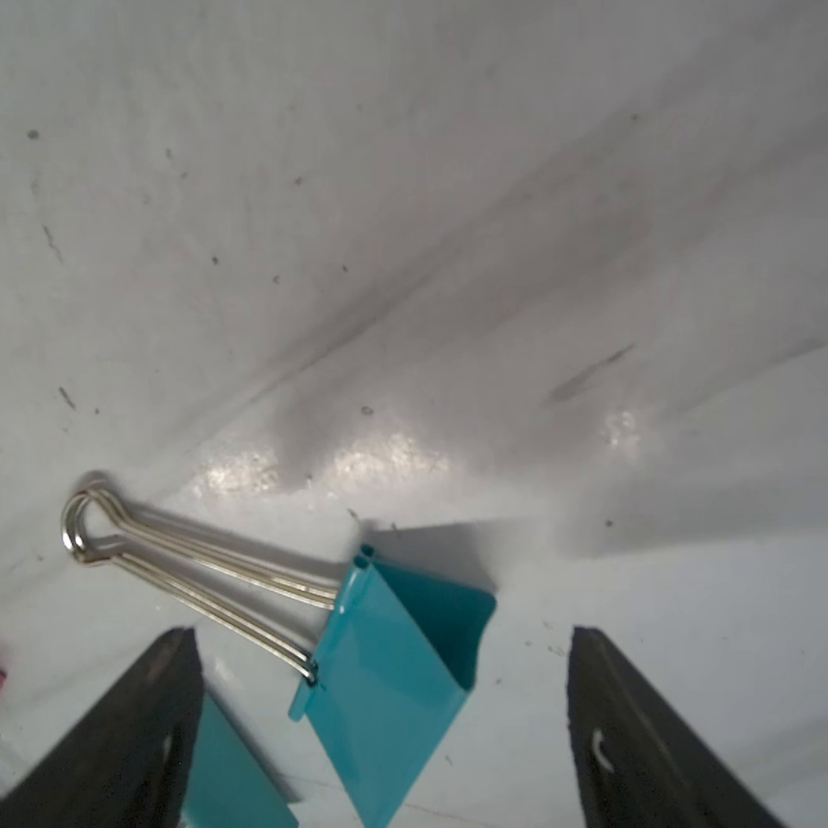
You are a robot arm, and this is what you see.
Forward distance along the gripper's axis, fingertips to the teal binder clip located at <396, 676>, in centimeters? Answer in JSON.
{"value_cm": 0.5}

